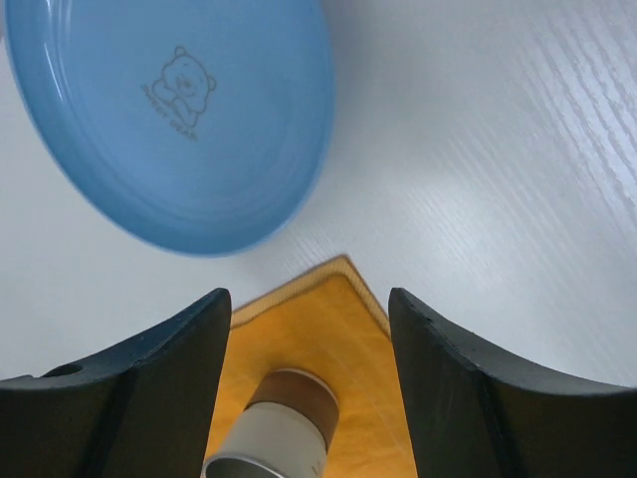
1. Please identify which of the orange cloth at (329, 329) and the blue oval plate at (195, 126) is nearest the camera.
The blue oval plate.
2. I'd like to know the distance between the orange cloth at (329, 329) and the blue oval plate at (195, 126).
6.1 inches.
